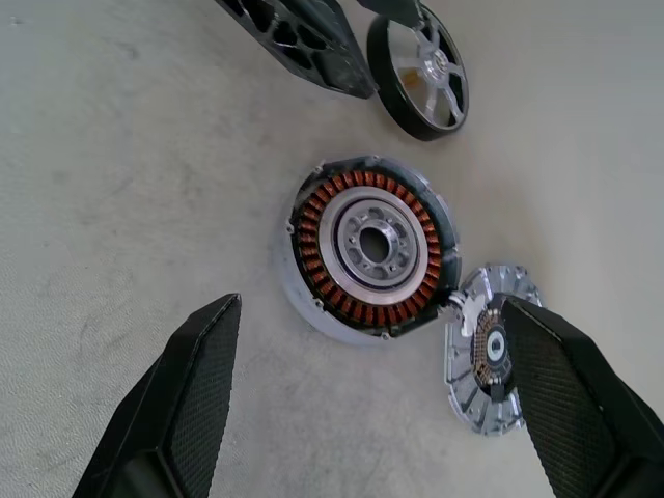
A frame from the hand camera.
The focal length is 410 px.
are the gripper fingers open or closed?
open, spread wide apart
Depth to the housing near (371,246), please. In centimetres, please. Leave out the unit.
19.5
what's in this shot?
A wrist-camera view of a disassembled motor, with a round part holding a ring of copper windings in the middle, other round parts nearby, and black gripper fingers at the lower edges on a pale grey surface.
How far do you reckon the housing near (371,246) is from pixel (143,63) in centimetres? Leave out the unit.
13.6
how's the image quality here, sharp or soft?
It's a bit soft and grainy, but the main parts are still easy to make out.
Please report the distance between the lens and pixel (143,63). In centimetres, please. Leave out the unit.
18.7
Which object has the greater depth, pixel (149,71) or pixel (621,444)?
pixel (149,71)
